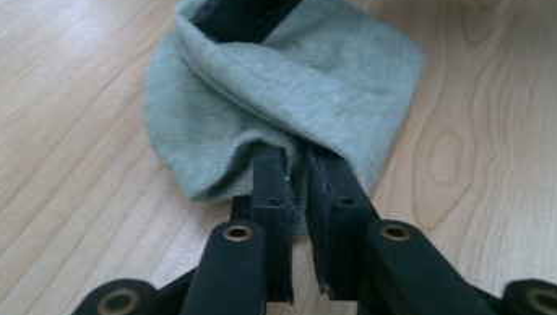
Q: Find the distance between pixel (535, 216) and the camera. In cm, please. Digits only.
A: 12.7
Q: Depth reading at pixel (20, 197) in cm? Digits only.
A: 11.5
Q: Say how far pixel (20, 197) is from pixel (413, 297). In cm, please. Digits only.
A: 12.4
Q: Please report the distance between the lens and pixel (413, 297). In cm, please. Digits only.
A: 5.3
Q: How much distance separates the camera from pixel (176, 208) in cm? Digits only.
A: 11.8
